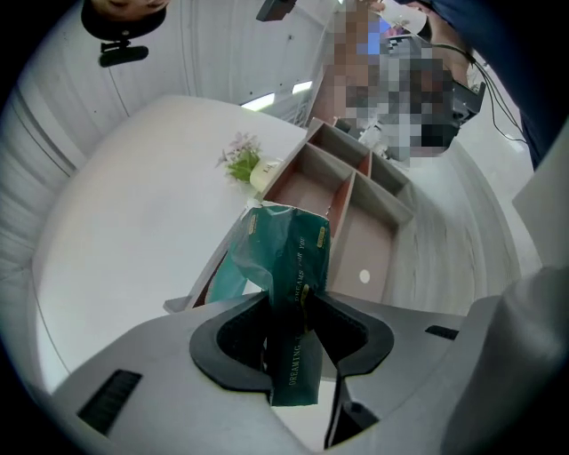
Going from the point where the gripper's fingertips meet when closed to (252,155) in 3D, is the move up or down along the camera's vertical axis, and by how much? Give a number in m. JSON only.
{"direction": "up", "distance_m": 0.270}

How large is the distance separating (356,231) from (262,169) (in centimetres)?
42.9

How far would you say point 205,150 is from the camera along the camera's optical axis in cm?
49.5

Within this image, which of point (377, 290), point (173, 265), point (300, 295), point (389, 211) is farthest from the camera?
point (389, 211)

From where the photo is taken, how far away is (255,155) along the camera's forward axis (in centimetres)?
38.3

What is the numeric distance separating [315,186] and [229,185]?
0.345 metres

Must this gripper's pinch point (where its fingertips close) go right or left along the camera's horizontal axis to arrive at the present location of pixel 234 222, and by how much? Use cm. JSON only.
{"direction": "left", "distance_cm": 17.9}

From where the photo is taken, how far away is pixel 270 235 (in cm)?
10.3

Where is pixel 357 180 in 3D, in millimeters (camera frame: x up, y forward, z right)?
(183, 478, 281)

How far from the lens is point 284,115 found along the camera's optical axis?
236.6 cm

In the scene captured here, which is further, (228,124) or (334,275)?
(228,124)

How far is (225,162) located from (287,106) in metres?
3.010

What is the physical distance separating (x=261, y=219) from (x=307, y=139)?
0.492 meters

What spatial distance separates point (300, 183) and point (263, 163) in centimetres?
19.6

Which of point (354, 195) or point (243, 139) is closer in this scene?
point (243, 139)

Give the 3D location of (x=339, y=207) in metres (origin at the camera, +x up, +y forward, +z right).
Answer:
(0.064, 0.419, 0.172)

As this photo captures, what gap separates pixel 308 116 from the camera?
327.9cm

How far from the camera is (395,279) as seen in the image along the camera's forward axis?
16.95 inches

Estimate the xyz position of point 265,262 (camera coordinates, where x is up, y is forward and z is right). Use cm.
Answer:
(-2.6, 9.6, -1.6)

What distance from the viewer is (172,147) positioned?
1.532 ft

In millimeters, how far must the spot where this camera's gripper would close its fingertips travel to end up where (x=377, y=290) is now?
531

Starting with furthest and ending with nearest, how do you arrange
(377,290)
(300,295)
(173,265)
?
(377,290), (173,265), (300,295)

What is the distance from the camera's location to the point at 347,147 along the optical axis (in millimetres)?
597

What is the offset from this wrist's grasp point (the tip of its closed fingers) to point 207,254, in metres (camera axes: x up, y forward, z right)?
(-0.031, 0.262, -0.249)

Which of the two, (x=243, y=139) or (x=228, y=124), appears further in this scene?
(x=228, y=124)

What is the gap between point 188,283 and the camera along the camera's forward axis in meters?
0.331

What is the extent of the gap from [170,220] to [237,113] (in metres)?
0.714
